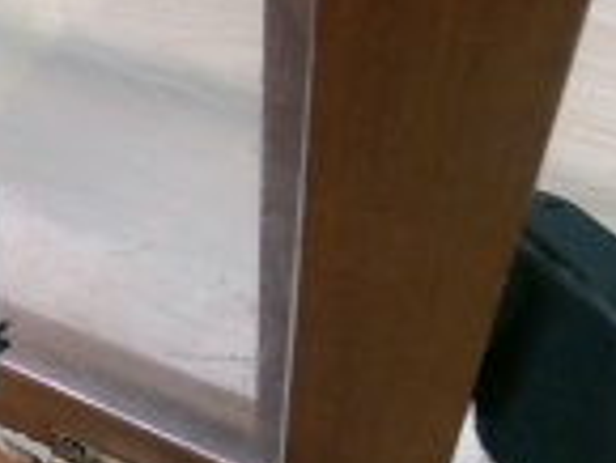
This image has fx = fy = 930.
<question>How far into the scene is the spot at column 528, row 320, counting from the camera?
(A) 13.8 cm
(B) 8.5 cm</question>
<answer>B</answer>
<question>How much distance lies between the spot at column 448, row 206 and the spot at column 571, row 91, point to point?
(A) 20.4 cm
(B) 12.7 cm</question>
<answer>A</answer>
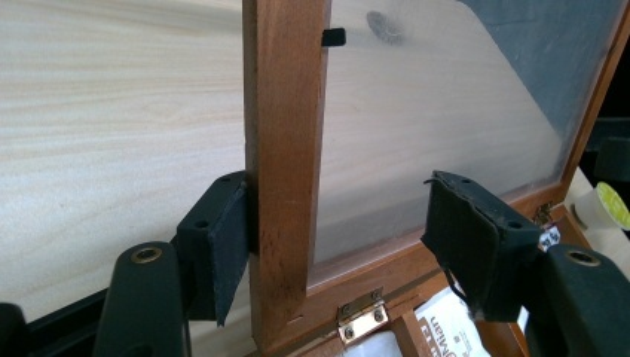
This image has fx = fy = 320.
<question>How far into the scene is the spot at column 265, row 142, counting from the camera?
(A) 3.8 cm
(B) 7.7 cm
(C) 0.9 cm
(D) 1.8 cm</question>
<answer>B</answer>
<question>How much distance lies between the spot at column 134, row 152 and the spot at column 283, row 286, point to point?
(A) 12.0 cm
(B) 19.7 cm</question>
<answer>A</answer>
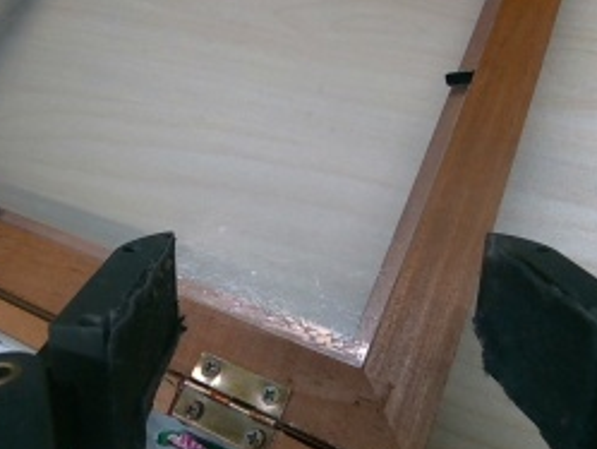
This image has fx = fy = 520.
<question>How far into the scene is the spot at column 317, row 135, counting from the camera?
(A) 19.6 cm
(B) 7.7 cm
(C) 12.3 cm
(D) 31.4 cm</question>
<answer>A</answer>
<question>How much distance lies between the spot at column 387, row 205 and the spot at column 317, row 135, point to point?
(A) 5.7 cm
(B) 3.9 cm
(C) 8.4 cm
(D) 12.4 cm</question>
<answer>B</answer>
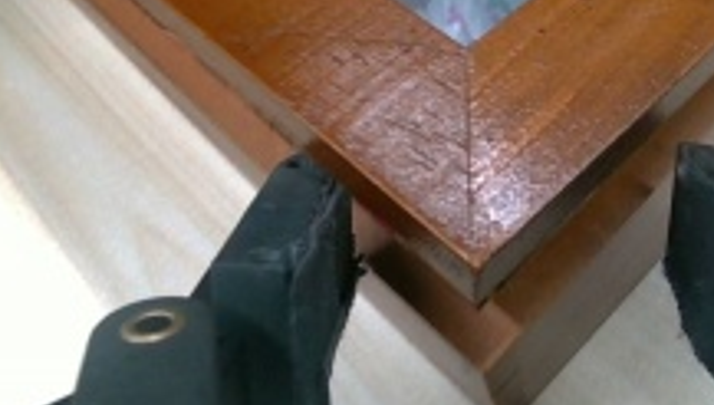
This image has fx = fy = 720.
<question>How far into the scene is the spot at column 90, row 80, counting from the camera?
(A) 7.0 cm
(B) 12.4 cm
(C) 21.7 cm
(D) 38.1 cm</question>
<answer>C</answer>
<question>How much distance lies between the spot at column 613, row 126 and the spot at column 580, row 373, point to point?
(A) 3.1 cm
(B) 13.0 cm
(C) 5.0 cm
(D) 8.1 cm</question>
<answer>D</answer>
